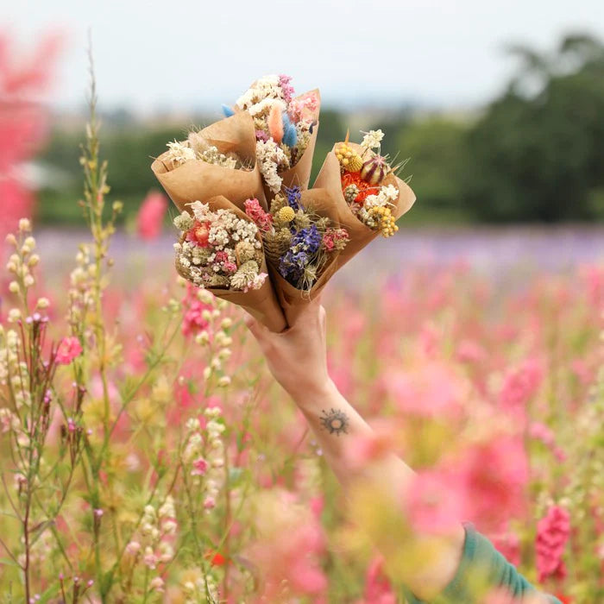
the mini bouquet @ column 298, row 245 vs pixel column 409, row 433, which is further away The mini bouquet @ column 298, row 245 is more distant.
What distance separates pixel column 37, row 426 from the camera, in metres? The depth is 1.397 metres.
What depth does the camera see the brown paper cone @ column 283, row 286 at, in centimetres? Somewhere near 143.4 centimetres.
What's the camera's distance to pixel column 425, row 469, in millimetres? 869 millimetres or so.
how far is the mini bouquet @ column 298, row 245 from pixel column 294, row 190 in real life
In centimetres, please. Around 7.8 centimetres, point to point.
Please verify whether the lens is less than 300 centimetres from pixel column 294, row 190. Yes.
